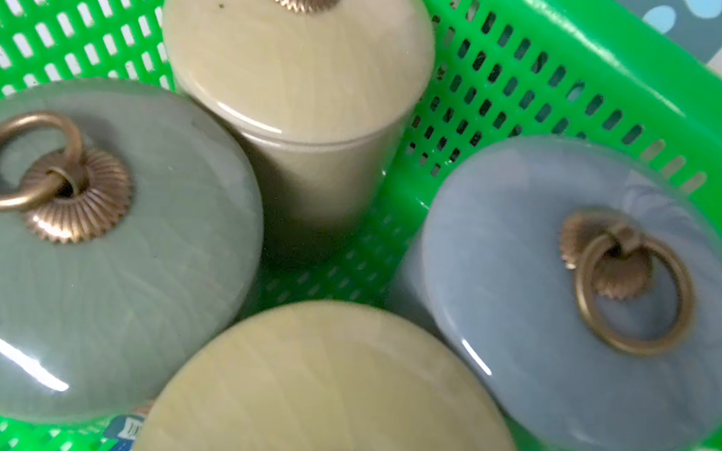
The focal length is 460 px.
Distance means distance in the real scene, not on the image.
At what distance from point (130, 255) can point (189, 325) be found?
1.8 centimetres

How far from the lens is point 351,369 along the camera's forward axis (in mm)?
79

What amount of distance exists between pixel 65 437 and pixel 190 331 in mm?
102

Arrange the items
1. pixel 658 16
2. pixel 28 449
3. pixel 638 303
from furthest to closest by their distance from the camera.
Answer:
pixel 658 16
pixel 28 449
pixel 638 303

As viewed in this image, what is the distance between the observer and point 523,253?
0.359 feet

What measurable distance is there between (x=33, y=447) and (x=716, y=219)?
0.765 ft

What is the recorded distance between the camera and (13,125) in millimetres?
94

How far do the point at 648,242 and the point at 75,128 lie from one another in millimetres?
127

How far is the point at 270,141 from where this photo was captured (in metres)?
0.119

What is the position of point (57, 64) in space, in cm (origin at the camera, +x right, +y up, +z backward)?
(-10.2, 5.0, -14.8)

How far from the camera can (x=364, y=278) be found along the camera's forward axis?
0.197 m

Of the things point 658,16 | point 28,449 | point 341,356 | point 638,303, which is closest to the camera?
point 341,356

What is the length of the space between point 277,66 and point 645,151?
0.387 feet

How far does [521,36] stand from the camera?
0.526 feet

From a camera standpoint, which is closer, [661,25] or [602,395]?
[602,395]

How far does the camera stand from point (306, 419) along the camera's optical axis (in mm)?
73

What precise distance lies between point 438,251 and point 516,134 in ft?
0.282

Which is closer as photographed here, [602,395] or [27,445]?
[602,395]

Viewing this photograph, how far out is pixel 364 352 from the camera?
0.266 ft

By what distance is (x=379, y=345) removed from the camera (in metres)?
0.083

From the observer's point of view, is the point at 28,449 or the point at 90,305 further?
the point at 28,449

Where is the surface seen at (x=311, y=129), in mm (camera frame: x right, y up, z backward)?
(-13, 23, -120)

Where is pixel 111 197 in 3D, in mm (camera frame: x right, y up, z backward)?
(-52, 5, -91)
